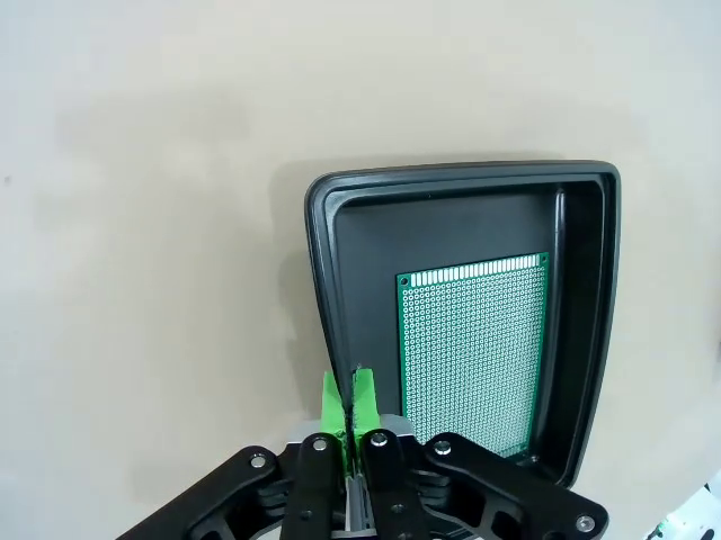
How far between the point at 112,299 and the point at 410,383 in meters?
0.123

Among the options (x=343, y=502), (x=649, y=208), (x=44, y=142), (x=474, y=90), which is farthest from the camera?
(x=649, y=208)

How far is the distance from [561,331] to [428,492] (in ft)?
0.379

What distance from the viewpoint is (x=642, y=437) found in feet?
0.831

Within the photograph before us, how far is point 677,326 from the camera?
23.1 cm

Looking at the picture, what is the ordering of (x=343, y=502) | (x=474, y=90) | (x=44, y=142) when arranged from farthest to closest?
(x=474, y=90)
(x=44, y=142)
(x=343, y=502)

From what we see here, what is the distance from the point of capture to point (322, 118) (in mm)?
141

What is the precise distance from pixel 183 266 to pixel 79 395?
77 millimetres

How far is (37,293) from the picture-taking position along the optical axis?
0.126 meters

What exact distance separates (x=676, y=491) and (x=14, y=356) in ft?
1.977

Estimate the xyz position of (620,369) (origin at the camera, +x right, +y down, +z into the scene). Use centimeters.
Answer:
(16.8, 6.1, 21.9)

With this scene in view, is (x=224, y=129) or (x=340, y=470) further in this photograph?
(x=224, y=129)

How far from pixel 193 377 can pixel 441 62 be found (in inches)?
6.35

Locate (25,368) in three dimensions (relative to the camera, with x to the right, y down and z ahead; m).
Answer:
(-0.144, 0.040, 0.130)

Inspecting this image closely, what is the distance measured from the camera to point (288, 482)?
9.3 cm

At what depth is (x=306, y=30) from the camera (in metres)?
0.131

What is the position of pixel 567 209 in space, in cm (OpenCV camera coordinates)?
(9.1, -2.9, 16.1)

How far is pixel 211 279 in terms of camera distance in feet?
0.473

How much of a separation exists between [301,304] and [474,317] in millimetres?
70

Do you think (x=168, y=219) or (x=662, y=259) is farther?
(x=662, y=259)

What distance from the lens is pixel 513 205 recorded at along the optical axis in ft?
0.503

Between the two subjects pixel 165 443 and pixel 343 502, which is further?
pixel 165 443

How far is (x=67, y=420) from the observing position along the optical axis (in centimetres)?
13.9
